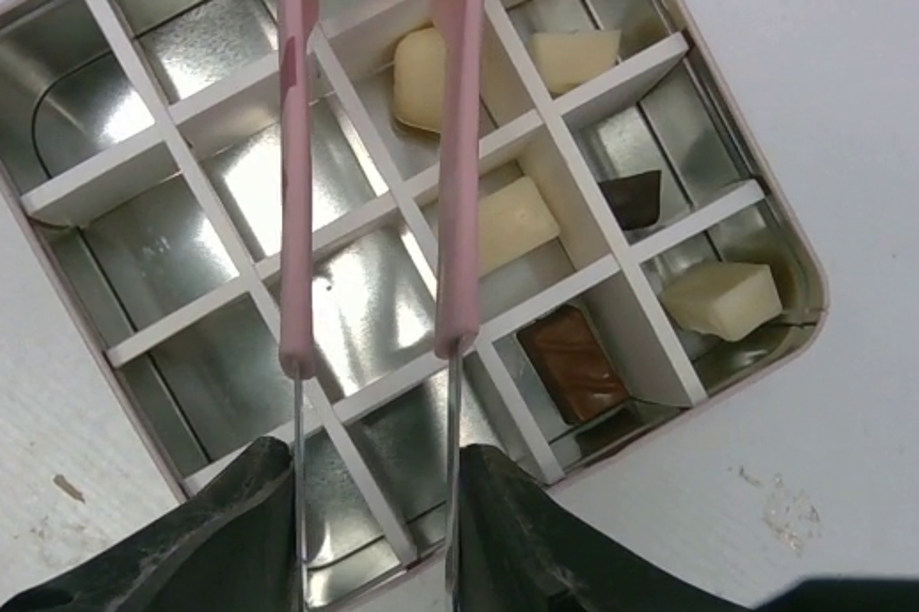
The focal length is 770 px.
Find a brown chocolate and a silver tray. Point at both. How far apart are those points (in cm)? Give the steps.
Brown chocolate: at (559, 343), depth ≈ 24.3 cm
Silver tray: at (162, 290), depth ≈ 25.1 cm
Difference in the image plane ≈ 12.9 cm
Depth difference = 25.1 - 24.3 = 0.8 cm
Distance = √(difference in the image plane² + depth difference²) = √(12.9² + 0.8²) = 12.9 cm
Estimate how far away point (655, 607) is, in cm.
6.8
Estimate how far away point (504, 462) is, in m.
0.126
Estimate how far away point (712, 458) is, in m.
0.266
